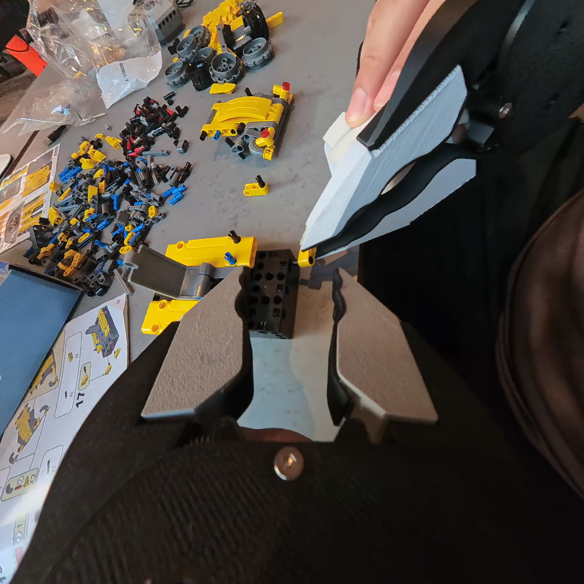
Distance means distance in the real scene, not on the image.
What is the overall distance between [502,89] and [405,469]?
146 millimetres

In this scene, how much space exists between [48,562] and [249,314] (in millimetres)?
120

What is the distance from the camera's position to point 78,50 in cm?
38.6

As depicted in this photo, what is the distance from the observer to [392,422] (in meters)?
0.062

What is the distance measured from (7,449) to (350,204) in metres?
0.316

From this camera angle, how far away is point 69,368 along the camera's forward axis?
0.213 m

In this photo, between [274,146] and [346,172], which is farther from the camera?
[274,146]

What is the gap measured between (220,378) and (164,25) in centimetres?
58.5

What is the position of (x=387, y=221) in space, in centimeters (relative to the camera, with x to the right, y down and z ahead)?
(5.6, -4.1, 14.3)

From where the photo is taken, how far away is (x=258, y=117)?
0.226m

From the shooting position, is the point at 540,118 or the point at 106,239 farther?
the point at 106,239

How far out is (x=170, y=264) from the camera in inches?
6.20

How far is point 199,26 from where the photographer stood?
1.139 feet

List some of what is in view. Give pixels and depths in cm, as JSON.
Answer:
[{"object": "instruction booklet", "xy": [63, 379], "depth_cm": 21.1}, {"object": "blue box", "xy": [28, 331], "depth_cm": 21.1}, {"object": "black block", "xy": [273, 293], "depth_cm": 15.4}, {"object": "black pin", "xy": [260, 181], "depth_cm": 20.9}]

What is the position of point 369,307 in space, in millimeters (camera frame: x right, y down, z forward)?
(31, 6, 99)

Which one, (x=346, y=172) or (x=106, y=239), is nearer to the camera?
(x=346, y=172)

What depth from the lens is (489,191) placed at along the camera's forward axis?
242mm

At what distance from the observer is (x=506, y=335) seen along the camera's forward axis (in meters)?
0.210
